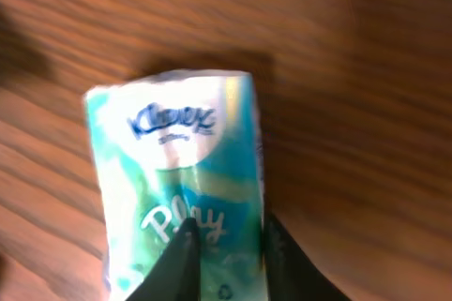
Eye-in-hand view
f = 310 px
**What is the depth gap between the gripper fingertips and the green-and-white Kleenex tissue pack seen at (174, 142), along the approach direction only, in inches?**
about 0.3 in

**To center the gripper on the green-and-white Kleenex tissue pack seen at (174, 142), go left or right?**
left

**Q: Based on the wrist camera image, which vertical direction must the end effector shift to point directly at the green-and-white Kleenex tissue pack seen at (174, 142)?**
up

